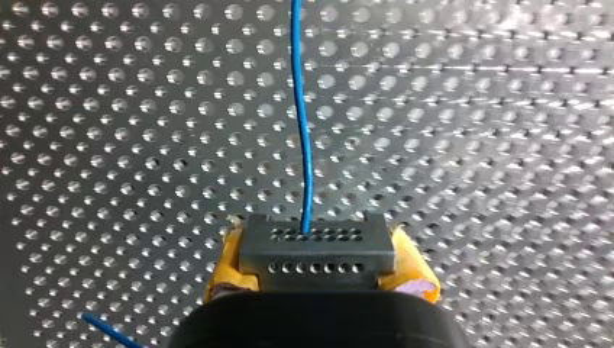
Question: Please determine how far apart the grey connector block at pixel column 314, row 245 and the spot at pixel column 70, row 48 are.
Answer: 10.1 inches.

Question: Next: the spot at pixel column 396, row 51 or the grey connector block at pixel column 314, row 245, which is closer to the camera?
Answer: The grey connector block at pixel column 314, row 245.

Question: quick check: the spot at pixel column 19, row 308 or the spot at pixel column 70, row 48 closer to cam?
Answer: The spot at pixel column 70, row 48.

Question: The spot at pixel column 322, row 232 closer than the spot at pixel column 186, row 287?
Answer: Yes.

Question: Give me the range from the camera to the spot at pixel column 524, row 222.
Answer: 12.0 inches.

Question: What's the straight distance from the spot at pixel column 144, row 199 over to the spot at pixel column 19, row 308?
Answer: 6.0 inches.

Question: how far apart the spot at pixel column 322, row 232 and the spot at pixel column 396, row 51
Answer: 7.3 inches.

